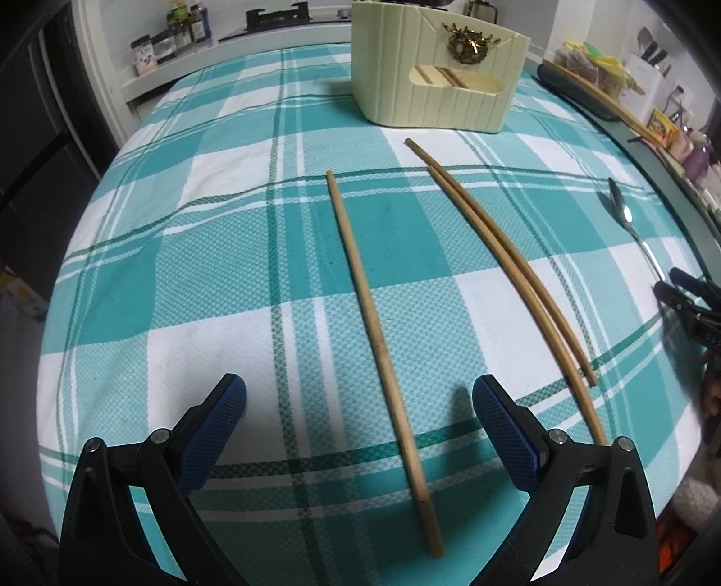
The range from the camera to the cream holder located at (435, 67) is 0.169 meters.
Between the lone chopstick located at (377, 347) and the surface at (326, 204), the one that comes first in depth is the lone chopstick located at (377, 347).
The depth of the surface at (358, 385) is 0.119 meters.
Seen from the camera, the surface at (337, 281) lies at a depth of 0.144 meters.
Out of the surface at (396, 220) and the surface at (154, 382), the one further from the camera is the surface at (396, 220).
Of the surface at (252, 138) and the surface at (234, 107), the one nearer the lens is the surface at (252, 138).
